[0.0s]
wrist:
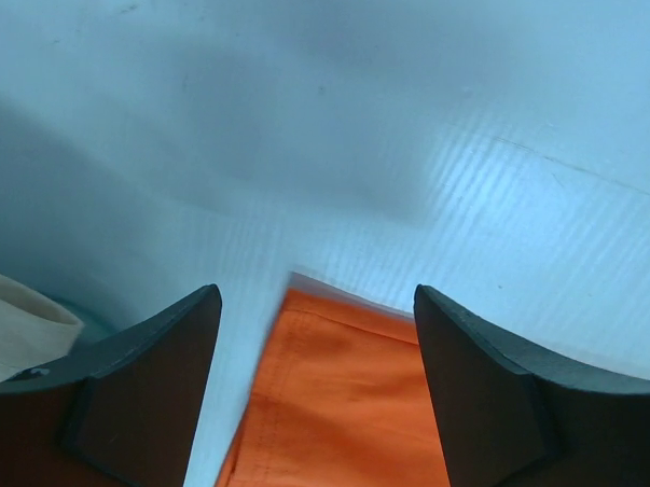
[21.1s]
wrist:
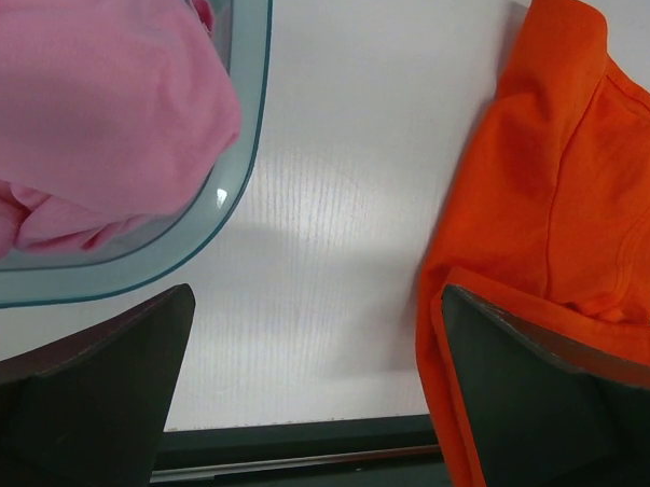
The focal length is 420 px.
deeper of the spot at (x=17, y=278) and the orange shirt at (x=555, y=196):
The orange shirt at (x=555, y=196).
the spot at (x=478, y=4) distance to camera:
281 millimeters.
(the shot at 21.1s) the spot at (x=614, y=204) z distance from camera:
319 millimeters.
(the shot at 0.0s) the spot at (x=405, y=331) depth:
195 millimeters.
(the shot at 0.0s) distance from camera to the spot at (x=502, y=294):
185 millimeters.
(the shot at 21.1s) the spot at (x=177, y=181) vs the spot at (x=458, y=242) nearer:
The spot at (x=177, y=181).
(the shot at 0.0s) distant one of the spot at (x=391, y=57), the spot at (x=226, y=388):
The spot at (x=226, y=388).
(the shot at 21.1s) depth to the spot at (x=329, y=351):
283 millimeters.
